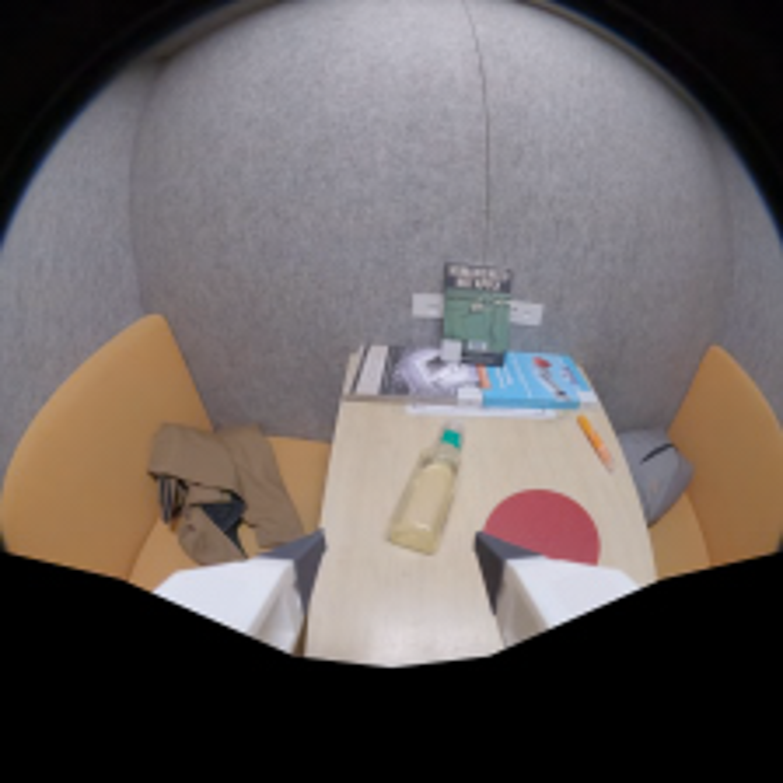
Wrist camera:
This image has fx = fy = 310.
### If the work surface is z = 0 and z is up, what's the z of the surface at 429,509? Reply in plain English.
It's 4.8 cm up.

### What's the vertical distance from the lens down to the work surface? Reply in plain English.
The camera is at 36.5 cm.

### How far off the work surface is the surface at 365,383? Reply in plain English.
Its height is 2.4 cm.

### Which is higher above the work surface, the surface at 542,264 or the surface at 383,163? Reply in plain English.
It's the surface at 383,163.

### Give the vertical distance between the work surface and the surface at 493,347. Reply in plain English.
It's 6.6 cm up.

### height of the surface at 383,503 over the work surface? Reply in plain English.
It's 0.0 cm up.

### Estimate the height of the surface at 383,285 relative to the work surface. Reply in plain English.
It's 16.7 cm up.

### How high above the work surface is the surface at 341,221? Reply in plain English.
It's 31.2 cm up.

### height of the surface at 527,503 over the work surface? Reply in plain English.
It's 0.0 cm up.

